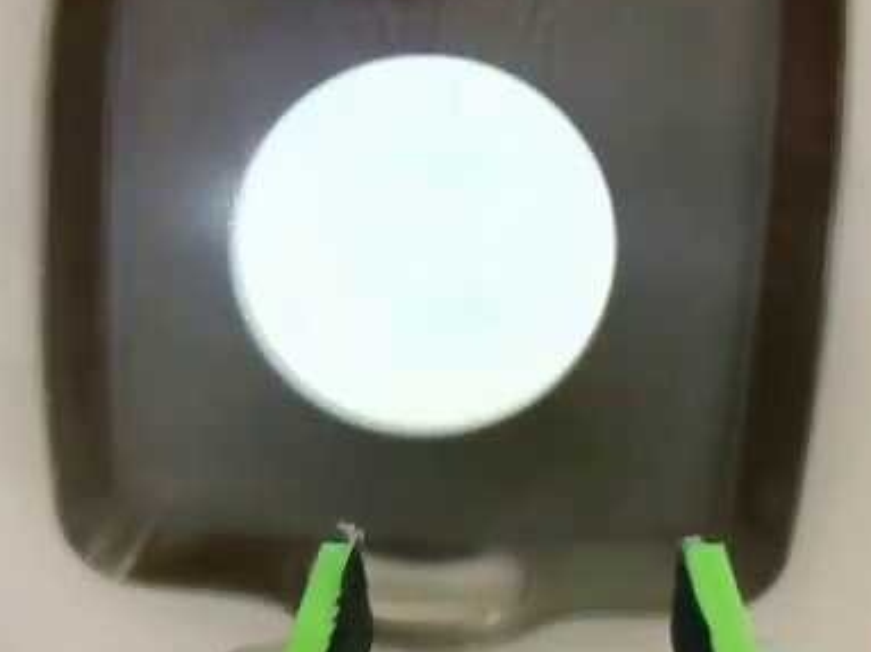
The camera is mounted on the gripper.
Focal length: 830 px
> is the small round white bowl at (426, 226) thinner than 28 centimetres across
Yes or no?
yes
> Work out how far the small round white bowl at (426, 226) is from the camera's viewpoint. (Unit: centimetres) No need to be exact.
The distance between the lens and the small round white bowl at (426, 226) is 24 centimetres.
